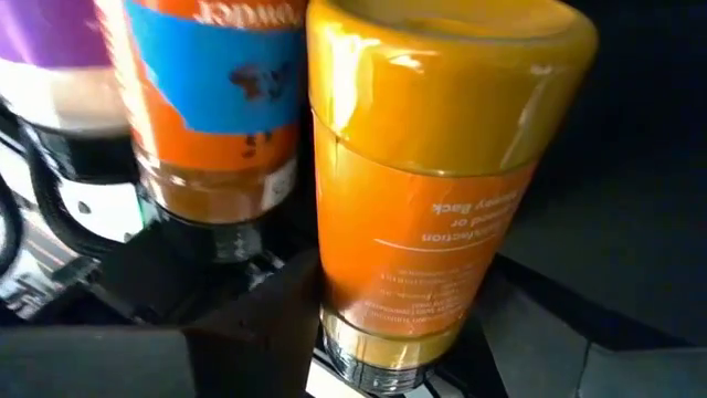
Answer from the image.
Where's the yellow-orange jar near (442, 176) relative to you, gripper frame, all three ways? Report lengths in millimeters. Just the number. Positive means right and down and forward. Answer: (4, -40, -41)
